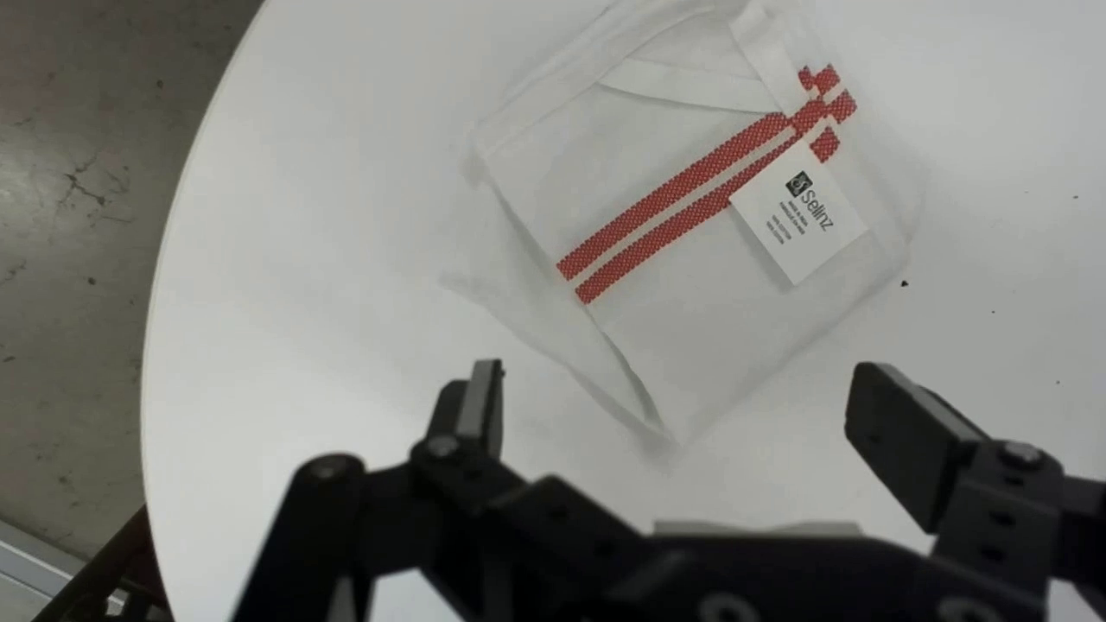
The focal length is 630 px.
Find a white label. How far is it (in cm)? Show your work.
Pixel: (792, 206)
Edges: (765, 168), (832, 256)
Size in pixels = √((832 - 765)² + (256 - 168)²) = 111 px
Actual size ≈ 5.4 cm
Distance from the camera = focal length × actual size / size in pixels = 630 × 5.4 / 111 = 30.6 cm
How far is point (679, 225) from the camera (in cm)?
30.2
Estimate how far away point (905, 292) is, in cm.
30.9
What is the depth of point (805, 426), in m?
0.328
